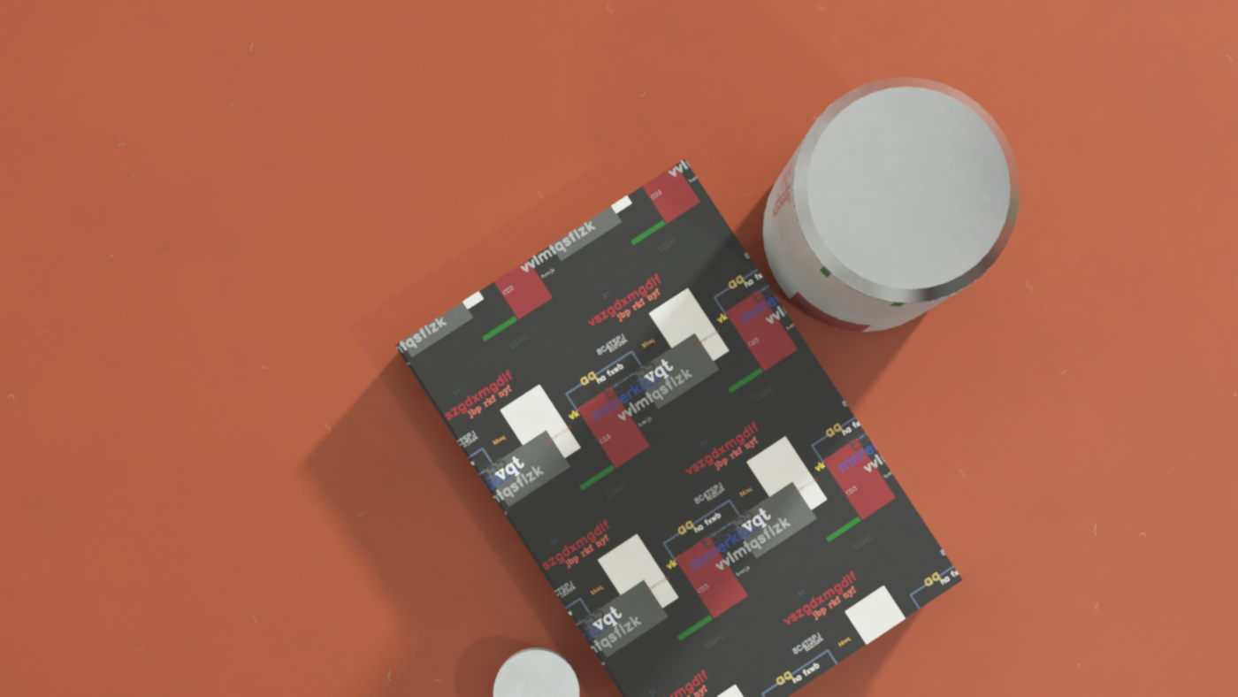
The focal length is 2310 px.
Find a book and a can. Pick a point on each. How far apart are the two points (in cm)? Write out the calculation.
Book: pixel (677, 455), depth ≈ 82.1 cm
Can: pixel (890, 204), depth ≈ 74.5 cm
Offset across the image ≈ 10.8 cm
Depth offset = 82.1 − 74.5 = 7.6 cm
Straight-line distance = √(offset across the image² + depth offset²) = √(10.8² + 7.6²) = 13.2 cm
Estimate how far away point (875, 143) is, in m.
0.746
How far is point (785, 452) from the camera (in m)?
0.822
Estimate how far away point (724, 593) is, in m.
0.817
